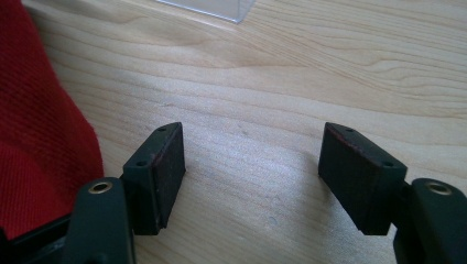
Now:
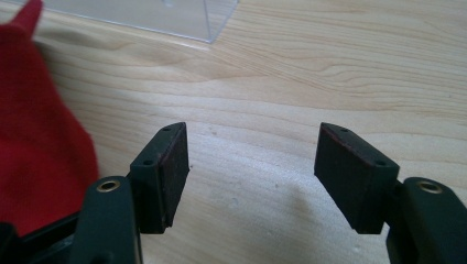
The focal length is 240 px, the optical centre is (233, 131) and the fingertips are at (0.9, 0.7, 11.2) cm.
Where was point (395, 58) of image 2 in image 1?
[456, 56]
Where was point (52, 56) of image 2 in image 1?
[46, 25]
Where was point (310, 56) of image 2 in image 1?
[355, 47]
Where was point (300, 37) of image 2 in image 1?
[342, 24]
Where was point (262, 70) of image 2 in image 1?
[300, 60]
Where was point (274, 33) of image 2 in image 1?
[312, 17]
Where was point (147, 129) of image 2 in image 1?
[161, 122]
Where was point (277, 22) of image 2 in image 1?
[314, 5]
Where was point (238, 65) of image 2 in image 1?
[271, 52]
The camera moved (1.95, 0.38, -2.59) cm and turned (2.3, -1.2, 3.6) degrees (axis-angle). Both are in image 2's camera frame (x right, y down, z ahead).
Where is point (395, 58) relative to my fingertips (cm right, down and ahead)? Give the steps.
In image 1: (456, 56)
Lens distortion: small
Without the rotation = (456, 56) rotated by (-2.3, 1.2, -3.6) degrees = (458, 51)
Parallax in x = 458 - 395 = 63 px
Pixels from centre = 458 - 233 = 225 px
Depth = (focal length * move right - pixels from centre * move ahead) / parallax = (240 * 1.95 - 225 * (-2.59)) / 63 = (468 - (-582.75)) / 63 = 1050.75 / 63 = 16.7 cm
Right of the camera: about 11.5 cm
Down from the camera: about -5.1 cm
From the fingertips = (right, down, depth) - fingertips = (11.5, -5.1, 16.7) - (0.9, 0.7, 11.2) = (10.6, -5.8, 5.5) cm
Would closing now pinch that exact spot? no
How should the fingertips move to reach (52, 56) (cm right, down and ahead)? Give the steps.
In image 1: (46, 25)
Lens distortion: small
Without the rotation = (46, 25) rotated by (-2.3, 1.2, -3.6) degrees = (51, 49)
Parallax in y = 49 - 56 = -7 px, too small to triangulate
Depth: about 18.5 cm
Right of the camera: about -14.1 cm
Down from the camera: about -5.9 cm
From the fingertips = (right, down, depth) - fingertips = (-14.1, -5.9, 18.5) - (0.9, 0.7, 11.2) = (-15.0, -6.6, 7.3) cm
Would closing now pinch that exact spot? no
